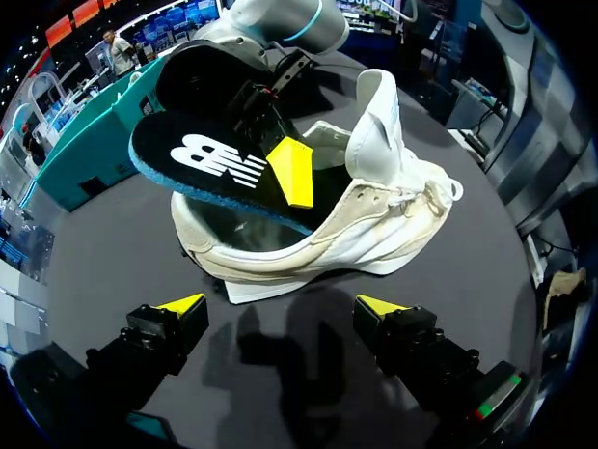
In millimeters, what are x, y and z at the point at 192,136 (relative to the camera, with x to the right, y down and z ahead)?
(-50, -41, 80)

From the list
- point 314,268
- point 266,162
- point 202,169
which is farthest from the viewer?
point 314,268

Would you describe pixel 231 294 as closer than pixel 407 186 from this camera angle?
No

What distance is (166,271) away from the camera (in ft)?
0.655

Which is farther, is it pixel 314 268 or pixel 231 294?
pixel 231 294

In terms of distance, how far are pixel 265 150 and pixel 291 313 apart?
14.6cm

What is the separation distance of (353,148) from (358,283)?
0.144 m

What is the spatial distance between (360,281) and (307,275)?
0.221ft

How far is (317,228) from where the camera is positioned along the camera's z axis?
0.120 meters

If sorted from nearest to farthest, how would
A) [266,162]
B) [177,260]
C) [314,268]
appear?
[266,162] → [314,268] → [177,260]

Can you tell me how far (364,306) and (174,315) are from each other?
0.286 feet

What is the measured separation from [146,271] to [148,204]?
109mm

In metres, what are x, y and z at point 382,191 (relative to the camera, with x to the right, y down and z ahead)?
(0.051, -0.020, 0.115)

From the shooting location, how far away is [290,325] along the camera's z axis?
0.579 feet

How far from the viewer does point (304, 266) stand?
134mm

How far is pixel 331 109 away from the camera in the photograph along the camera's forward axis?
0.341 metres

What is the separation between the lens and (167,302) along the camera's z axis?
18.2cm

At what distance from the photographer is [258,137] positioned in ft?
0.424

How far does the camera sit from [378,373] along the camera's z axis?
14.9cm

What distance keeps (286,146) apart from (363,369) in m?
0.200

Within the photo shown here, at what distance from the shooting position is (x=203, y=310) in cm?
9.5

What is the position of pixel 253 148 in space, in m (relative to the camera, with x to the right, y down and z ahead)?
(-0.027, -0.046, 0.114)

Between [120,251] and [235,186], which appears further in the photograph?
[120,251]
